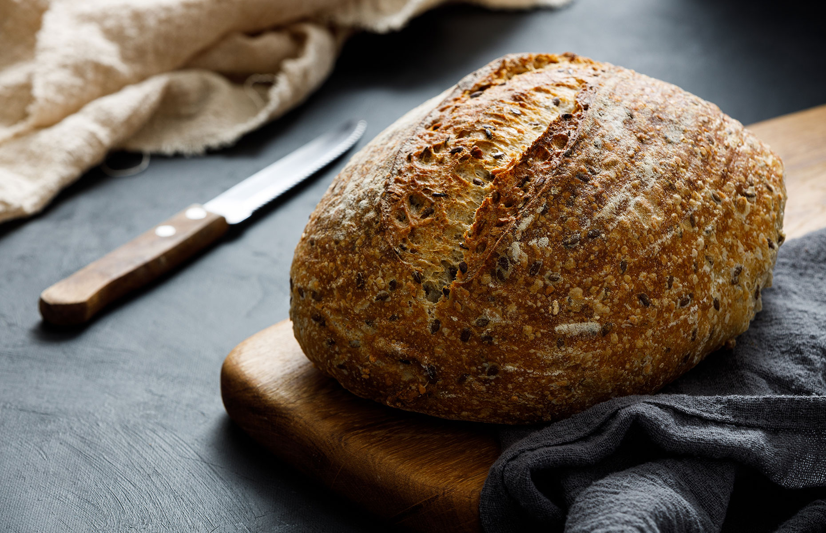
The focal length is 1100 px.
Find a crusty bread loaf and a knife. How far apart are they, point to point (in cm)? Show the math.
Crusty bread loaf: pixel (538, 244), depth ≈ 40.7 cm
Knife: pixel (186, 232), depth ≈ 56.2 cm
Offset in the image plane ≈ 16.2 cm
Depth offset = 56.2 - 40.7 = 15.5 cm
Distance = √(offset in the image plane² + depth offset²) = √(16.2² + 15.5²) = 22.4 cm
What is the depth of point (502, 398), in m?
0.416
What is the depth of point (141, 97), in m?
0.656
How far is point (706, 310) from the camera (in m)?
0.428
